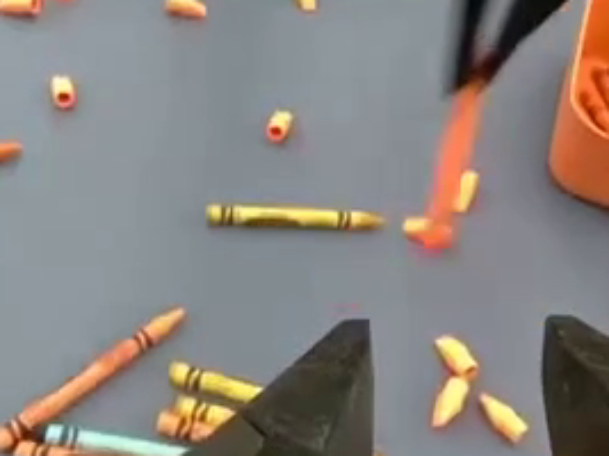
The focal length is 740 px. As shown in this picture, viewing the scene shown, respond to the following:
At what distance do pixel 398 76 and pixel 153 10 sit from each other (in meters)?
0.159

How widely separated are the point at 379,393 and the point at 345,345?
25.4 centimetres

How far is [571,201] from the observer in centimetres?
42.5

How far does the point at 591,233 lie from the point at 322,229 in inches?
6.14

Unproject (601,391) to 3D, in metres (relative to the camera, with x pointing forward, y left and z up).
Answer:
(0.079, -0.033, -0.018)

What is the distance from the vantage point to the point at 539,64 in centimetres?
49.9

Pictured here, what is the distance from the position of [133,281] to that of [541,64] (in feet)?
1.024

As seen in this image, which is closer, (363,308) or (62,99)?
(363,308)

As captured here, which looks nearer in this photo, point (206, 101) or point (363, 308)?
point (363, 308)

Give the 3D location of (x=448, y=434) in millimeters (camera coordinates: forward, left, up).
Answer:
(330, -65, -93)

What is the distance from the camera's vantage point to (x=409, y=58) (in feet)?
1.590

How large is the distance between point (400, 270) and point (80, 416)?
0.541 feet

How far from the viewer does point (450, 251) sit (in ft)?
1.287

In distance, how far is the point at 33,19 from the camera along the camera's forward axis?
0.461 meters

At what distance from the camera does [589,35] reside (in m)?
0.482

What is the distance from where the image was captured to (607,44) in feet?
1.610

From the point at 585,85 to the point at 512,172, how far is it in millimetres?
100

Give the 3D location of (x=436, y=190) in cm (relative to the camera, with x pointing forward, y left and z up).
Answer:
(41.6, -7.6, 2.1)

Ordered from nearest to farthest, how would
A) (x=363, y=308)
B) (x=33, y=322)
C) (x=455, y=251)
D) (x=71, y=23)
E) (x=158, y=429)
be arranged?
(x=158, y=429) < (x=33, y=322) < (x=363, y=308) < (x=455, y=251) < (x=71, y=23)

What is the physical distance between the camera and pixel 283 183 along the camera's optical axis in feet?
1.338

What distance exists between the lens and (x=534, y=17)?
10.23 inches

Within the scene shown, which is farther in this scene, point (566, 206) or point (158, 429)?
point (566, 206)

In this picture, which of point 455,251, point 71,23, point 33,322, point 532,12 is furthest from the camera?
point 71,23
